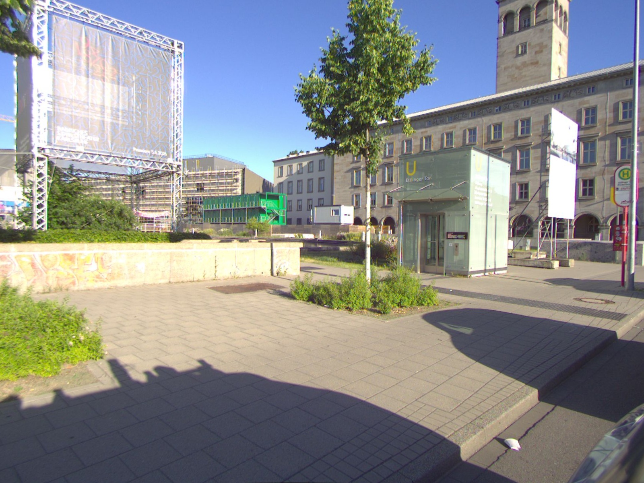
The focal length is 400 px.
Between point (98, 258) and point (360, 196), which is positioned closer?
point (98, 258)

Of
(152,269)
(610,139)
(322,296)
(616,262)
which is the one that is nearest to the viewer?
(322,296)

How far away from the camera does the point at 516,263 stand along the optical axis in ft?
64.5

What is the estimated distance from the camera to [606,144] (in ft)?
160

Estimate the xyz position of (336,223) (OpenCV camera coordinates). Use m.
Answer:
(2.13, -2.59, 61.49)

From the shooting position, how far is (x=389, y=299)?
7.36m

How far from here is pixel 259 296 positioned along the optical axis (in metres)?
7.94

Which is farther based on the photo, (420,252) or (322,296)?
(420,252)

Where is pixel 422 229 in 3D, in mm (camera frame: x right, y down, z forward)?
(3695, -429, 15004)

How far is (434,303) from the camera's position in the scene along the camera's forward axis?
8.16 meters

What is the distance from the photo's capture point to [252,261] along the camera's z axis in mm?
10950

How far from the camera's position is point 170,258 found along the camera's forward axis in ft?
30.4

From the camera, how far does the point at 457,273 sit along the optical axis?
13.9 metres

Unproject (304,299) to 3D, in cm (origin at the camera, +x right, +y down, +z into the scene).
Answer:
(-35, 109, 788)

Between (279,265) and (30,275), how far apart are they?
612 cm

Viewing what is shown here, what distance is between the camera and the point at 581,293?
10.1 metres

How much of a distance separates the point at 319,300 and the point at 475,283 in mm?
5603

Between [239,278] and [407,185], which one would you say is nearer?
[239,278]

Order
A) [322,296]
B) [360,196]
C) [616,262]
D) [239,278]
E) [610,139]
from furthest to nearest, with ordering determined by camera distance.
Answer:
[360,196] → [610,139] → [616,262] → [239,278] → [322,296]

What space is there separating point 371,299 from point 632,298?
641 cm

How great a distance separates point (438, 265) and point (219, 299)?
9.73 m

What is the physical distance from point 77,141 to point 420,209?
12451 mm

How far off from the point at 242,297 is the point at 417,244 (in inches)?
363
